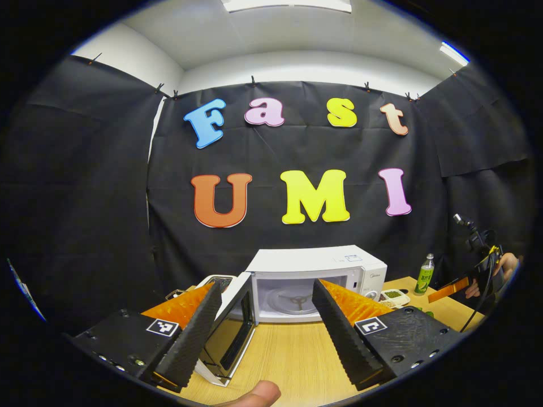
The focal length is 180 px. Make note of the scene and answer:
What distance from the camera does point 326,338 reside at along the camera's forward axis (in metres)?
0.37

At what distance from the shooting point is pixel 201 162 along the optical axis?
2.917 feet

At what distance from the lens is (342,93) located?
901mm

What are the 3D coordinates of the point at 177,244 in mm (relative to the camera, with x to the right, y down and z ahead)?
(-486, 239, 823)

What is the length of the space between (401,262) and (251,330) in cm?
87.1

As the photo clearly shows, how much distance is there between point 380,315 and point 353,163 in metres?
0.93

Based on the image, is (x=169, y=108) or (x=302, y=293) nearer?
(x=302, y=293)

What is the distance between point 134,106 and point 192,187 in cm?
66.6

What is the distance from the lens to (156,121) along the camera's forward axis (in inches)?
33.09

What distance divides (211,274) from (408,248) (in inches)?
42.68

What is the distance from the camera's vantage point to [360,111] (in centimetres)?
89.1

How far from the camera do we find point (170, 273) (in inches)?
32.15

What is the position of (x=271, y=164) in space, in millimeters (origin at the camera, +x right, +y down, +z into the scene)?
(2, -222, 894)

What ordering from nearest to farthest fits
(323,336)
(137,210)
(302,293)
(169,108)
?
1. (323,336)
2. (302,293)
3. (137,210)
4. (169,108)

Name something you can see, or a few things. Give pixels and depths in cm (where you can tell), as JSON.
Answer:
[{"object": "toaster", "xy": [228, 281]}, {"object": "white microwave", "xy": [314, 265], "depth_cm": 48.1}]

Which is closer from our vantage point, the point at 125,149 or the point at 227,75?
the point at 125,149

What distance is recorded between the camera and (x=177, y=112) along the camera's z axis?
0.89 metres

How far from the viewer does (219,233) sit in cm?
84.3
